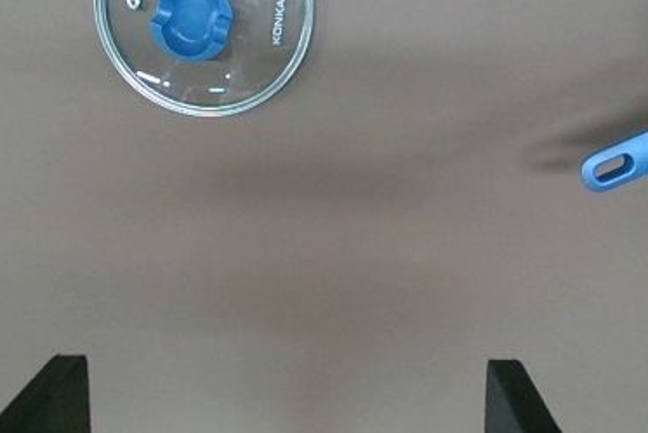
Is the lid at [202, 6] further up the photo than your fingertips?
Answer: Yes.
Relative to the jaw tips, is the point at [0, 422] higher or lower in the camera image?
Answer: The point at [0, 422] is lower in the camera image.
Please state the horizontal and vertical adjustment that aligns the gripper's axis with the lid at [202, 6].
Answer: Move the gripper 0.084m to the left and 0.113m up.
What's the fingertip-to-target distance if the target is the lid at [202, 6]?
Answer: Something like 0.357m.
